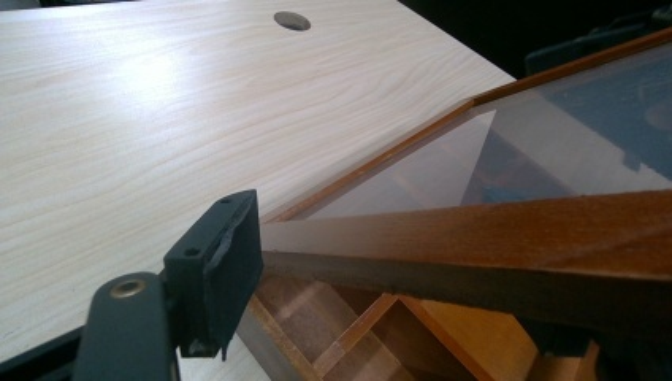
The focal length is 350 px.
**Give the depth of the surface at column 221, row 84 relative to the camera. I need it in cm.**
33.2 centimeters

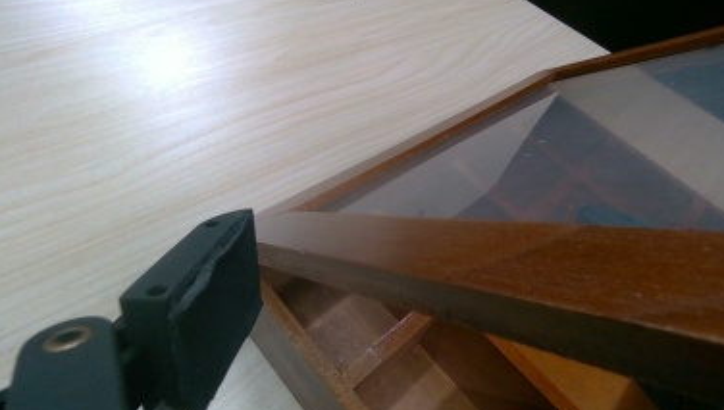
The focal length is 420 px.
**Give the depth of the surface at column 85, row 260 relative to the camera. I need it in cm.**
21.0 centimeters

